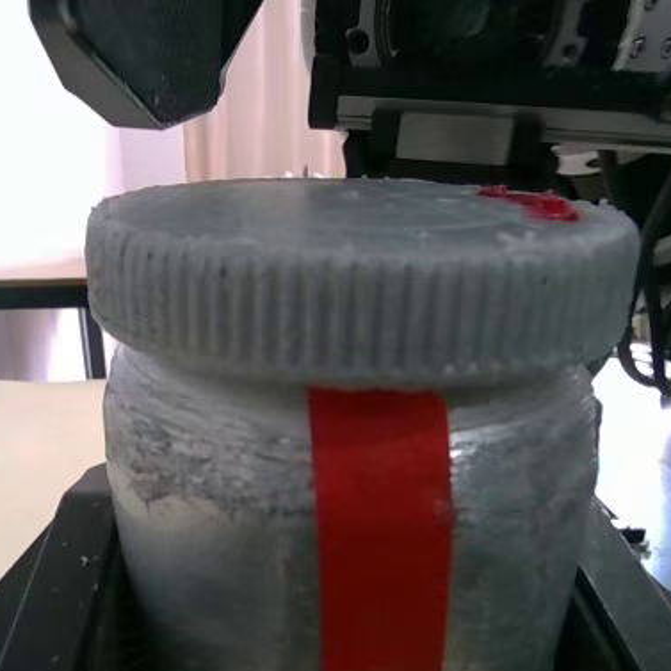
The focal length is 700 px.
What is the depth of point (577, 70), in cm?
10.4
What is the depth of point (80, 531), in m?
0.072
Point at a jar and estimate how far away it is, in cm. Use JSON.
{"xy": [351, 401], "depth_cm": 5.5}
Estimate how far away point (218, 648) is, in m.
0.063
